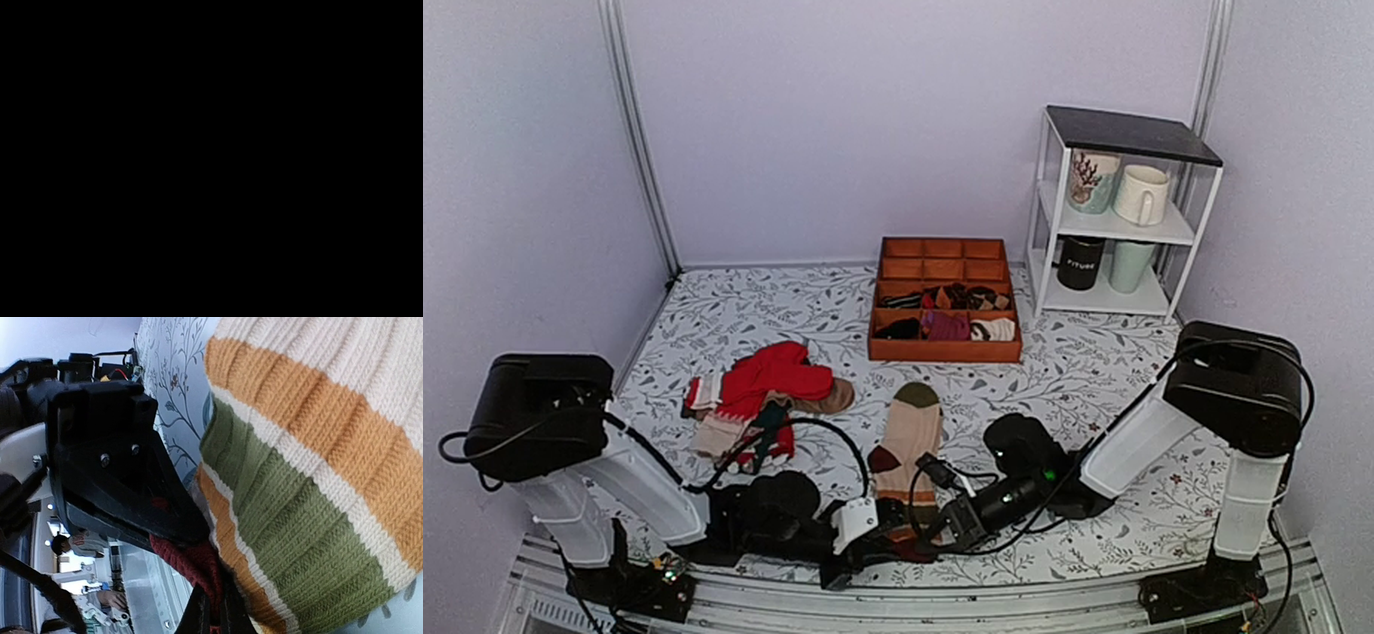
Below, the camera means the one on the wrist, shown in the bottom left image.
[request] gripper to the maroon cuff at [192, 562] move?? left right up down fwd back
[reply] 1.0 cm to the left, 1.7 cm up, 0.1 cm forward
